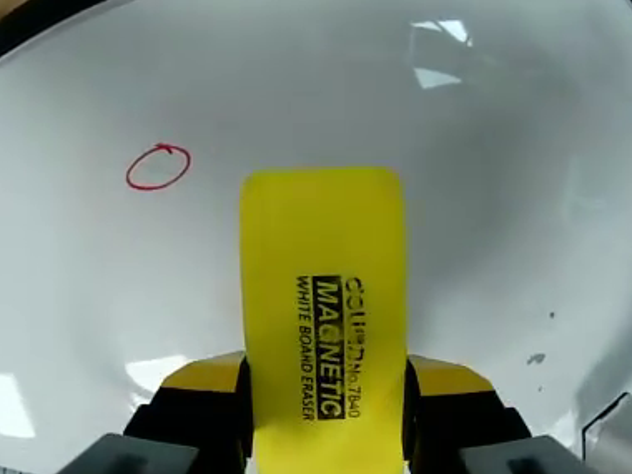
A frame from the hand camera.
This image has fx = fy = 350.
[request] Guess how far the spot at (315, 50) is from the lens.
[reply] 19.5cm
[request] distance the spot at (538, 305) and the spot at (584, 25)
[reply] 26.0cm
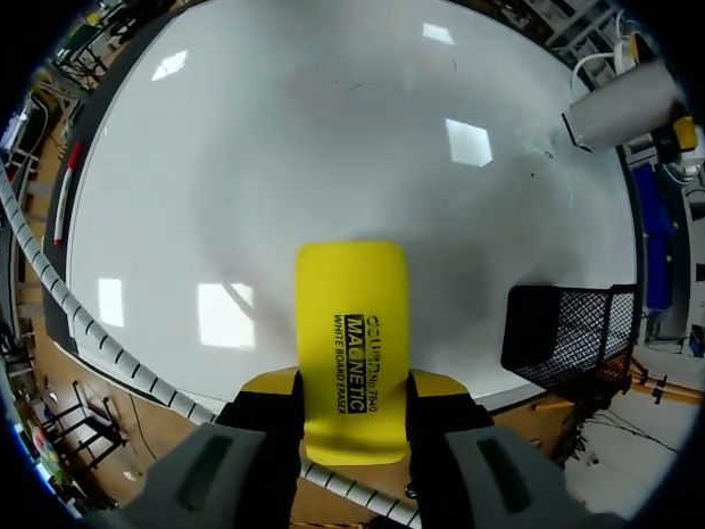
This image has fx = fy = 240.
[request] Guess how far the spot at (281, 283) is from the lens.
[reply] 15.1cm
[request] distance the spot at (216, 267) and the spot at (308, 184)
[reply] 8.6cm
